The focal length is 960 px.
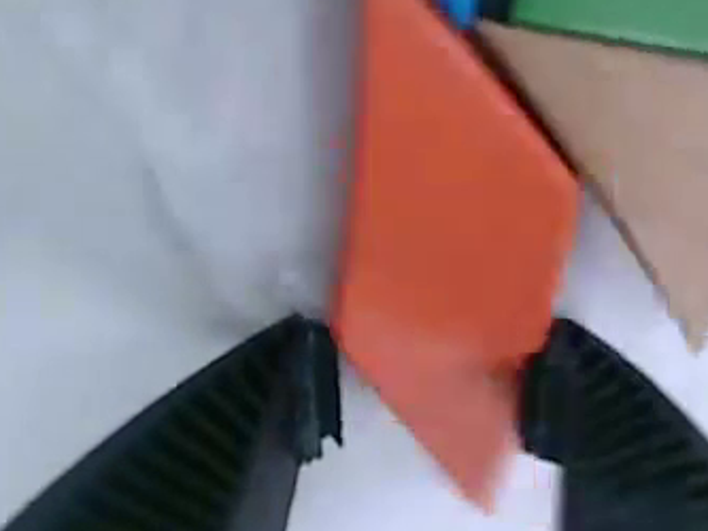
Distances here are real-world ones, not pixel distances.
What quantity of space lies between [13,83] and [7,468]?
0.060 metres

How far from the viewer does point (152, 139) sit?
11.8cm

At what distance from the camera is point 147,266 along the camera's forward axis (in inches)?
5.00

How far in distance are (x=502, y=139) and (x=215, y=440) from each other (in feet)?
0.147

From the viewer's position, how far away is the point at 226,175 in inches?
4.72

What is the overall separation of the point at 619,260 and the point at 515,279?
2.0 centimetres

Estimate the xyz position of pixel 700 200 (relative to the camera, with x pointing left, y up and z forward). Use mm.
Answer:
(-40, 7, 108)

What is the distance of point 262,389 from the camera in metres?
0.107

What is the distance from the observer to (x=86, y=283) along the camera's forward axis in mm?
129

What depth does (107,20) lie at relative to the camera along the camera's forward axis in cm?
11.0

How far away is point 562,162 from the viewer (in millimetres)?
109

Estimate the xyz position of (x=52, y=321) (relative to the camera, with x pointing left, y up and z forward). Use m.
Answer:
(0.040, -0.007, 0.132)

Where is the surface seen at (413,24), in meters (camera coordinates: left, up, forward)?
(-0.006, 0.026, 0.101)

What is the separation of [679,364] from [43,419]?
90mm

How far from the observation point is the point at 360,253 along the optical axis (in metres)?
0.120

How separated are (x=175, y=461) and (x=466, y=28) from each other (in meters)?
0.054

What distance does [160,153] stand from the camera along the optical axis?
0.119 metres
